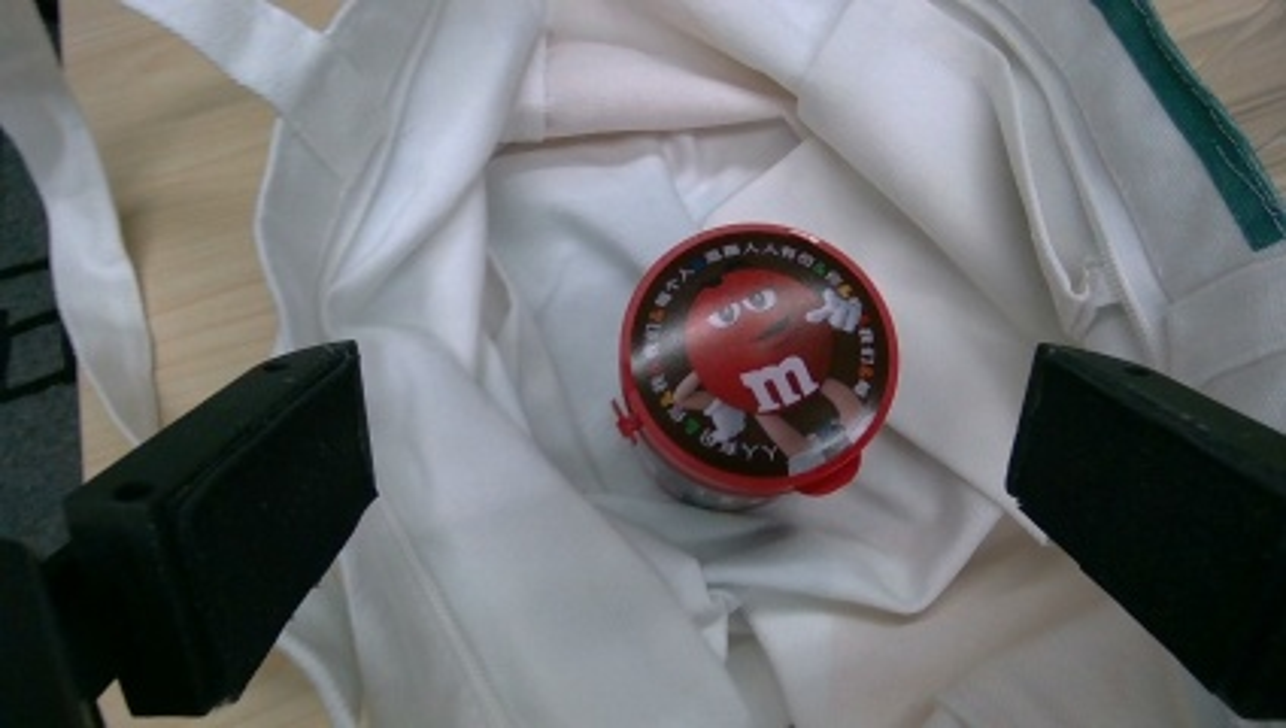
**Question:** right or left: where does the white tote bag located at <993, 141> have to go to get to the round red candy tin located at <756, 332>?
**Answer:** Left.

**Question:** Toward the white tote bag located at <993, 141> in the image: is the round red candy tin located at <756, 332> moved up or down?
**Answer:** Up.

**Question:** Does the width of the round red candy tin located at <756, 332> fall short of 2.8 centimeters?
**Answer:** No.

